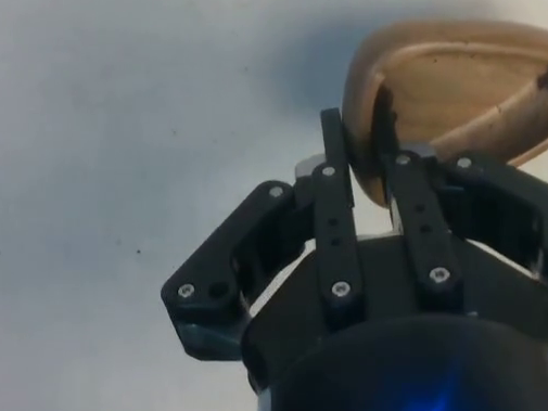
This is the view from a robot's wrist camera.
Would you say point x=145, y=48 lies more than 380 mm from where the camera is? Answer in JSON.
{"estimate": false}
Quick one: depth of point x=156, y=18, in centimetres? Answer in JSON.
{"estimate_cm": 28.9}
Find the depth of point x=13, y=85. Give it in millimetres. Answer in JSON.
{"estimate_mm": 310}
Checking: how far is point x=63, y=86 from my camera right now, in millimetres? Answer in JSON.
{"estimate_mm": 311}
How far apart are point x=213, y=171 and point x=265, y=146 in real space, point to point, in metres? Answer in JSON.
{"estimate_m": 0.031}
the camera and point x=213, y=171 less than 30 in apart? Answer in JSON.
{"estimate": true}
